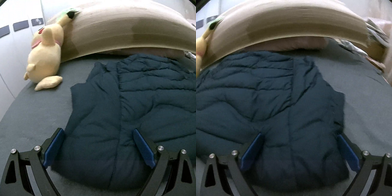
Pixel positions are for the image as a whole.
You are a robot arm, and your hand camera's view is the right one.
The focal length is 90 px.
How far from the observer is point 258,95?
0.542 feet

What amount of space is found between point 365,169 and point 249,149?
0.101m

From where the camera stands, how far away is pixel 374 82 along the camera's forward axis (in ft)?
1.012

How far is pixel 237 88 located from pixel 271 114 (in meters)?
0.103

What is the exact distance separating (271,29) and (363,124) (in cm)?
48.1

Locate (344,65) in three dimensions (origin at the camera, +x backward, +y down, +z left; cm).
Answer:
(-37.9, -16.1, -24.0)

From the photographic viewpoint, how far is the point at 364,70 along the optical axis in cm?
37.7

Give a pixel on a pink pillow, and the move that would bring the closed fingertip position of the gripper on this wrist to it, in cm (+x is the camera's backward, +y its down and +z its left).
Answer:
[294, 44], offset (-30.2, -33.2, 0.7)

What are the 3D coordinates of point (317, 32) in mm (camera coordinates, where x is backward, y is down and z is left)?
(-331, -299, -101)

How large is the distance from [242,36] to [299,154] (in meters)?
0.514

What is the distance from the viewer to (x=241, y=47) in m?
0.374

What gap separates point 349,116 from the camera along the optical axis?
17.9 centimetres

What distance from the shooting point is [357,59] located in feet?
1.626

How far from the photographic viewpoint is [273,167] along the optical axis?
7.7 centimetres

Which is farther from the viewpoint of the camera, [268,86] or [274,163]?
[268,86]

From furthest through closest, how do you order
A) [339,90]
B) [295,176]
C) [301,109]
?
[339,90], [301,109], [295,176]

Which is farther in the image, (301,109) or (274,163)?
(301,109)

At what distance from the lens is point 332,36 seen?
336 mm
